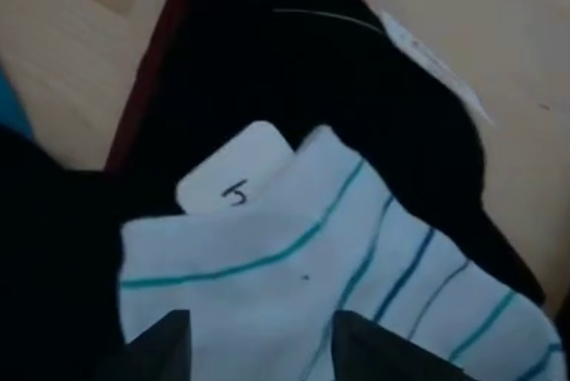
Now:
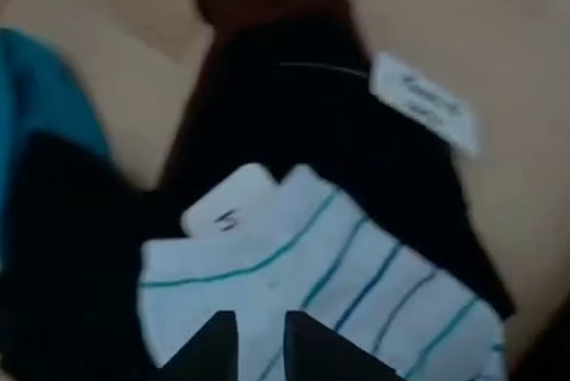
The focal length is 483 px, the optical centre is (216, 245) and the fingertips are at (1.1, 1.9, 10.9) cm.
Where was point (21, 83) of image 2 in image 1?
out of view
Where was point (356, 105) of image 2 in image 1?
[376, 60]
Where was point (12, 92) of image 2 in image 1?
out of view
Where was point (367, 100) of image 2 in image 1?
[391, 53]
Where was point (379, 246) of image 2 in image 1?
[413, 229]
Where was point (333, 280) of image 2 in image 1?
[370, 271]
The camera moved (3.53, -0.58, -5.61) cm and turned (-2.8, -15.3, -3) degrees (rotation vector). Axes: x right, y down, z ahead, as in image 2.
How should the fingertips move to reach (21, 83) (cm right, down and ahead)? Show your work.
Match in image 1: out of view, so can't triangulate
Depth by eye ≈ 22.6 cm
Right of the camera = (x − centre x) × depth ÷ focal length = (21 − 216) × 22.6 ÷ 483 = -9.1 cm
Down from the camera = (y − centre y) × depth ÷ focal length = (83 − 245) × 22.6 ÷ 483 = -7.6 cm
From the fingertips = (right, down, depth) − fingertips = (-9.1, -7.6, 22.6) − (1.1, 1.9, 10.9) = (-10.2, -9.5, 11.7) cm
Between the fingers? no
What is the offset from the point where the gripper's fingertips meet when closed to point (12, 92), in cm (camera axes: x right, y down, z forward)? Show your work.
Match in image 1: out of view, so can't triangulate
Depth by eye ≈ 22.7 cm
Right of the camera = (x − centre x) × depth ÷ focal length = (12 − 216) × 22.7 ÷ 483 = -9.6 cm
Down from the camera = (y − centre y) × depth ÷ focal length = (92 − 245) × 22.7 ÷ 483 = -7.2 cm
From the fingertips = (right, down, depth) − fingertips = (-9.6, -7.2, 22.7) − (1.1, 1.9, 10.9) = (-10.7, -9.1, 11.8) cm
Between the fingers? no
